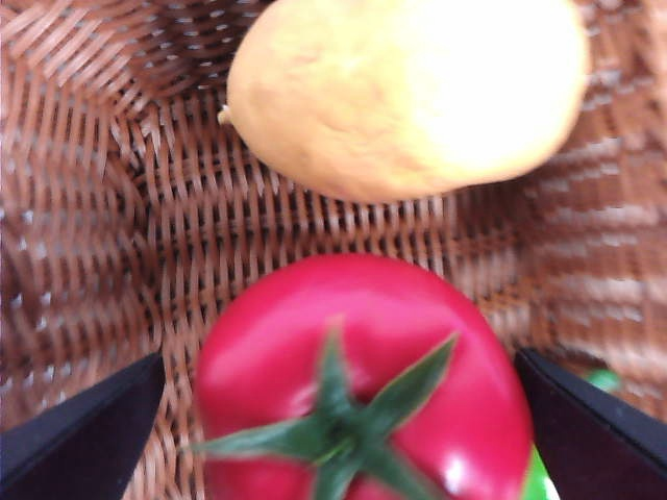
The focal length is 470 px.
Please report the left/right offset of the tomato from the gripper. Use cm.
It comes to 0.3 cm to the right.
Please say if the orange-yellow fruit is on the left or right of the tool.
Right.
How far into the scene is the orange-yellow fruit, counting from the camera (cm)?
The orange-yellow fruit sits about 10.5 cm away.
